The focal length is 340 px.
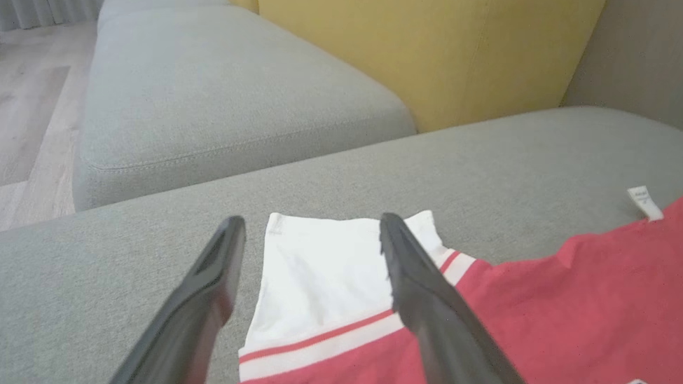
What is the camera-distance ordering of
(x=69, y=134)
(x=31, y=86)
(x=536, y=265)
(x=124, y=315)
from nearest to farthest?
(x=124, y=315) → (x=536, y=265) → (x=69, y=134) → (x=31, y=86)

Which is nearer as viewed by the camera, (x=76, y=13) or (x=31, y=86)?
(x=31, y=86)

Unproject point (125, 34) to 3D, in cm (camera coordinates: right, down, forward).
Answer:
(-59.5, -43.7, 88.9)

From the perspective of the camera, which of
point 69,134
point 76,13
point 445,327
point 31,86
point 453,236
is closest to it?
point 445,327

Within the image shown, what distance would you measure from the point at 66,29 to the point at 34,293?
125.86 inches

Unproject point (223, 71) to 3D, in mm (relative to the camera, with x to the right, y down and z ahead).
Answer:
(-218, -225, 621)

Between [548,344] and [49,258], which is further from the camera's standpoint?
[49,258]

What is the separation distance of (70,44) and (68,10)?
2.661 feet

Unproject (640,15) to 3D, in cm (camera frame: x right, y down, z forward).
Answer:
(51.4, -30.3, 61.1)

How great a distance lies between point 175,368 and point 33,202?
3.671ft

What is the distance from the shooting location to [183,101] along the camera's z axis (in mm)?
530

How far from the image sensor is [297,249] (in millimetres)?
255

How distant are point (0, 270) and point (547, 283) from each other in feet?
1.31

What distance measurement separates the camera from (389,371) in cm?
18.8

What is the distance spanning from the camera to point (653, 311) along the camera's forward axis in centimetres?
23.6

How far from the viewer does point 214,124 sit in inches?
19.59

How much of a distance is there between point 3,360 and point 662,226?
1.615ft

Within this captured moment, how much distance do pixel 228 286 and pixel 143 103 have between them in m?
0.55

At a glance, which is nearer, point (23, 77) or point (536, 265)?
point (536, 265)

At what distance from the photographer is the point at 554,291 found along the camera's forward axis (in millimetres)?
237

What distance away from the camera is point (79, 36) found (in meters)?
2.26

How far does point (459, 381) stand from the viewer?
2.42 inches

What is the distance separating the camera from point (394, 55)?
70.3 centimetres
